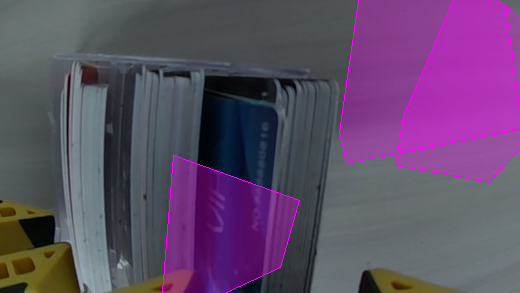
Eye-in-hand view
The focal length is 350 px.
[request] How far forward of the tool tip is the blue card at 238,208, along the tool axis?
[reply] Approximately 1.0 cm.
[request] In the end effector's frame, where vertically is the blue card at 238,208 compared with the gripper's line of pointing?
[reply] Up by 2.3 cm.
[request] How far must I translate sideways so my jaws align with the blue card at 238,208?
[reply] Left by 1.5 cm.
